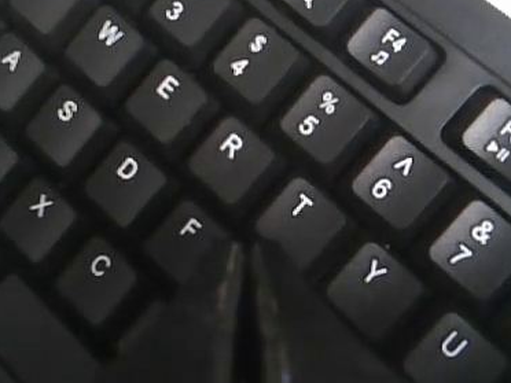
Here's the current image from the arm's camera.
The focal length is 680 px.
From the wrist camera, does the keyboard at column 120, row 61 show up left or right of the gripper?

left

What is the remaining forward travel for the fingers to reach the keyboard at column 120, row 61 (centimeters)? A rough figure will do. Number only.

4

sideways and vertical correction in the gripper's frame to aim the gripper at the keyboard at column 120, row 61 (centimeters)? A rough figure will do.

3 to the left; 4 up

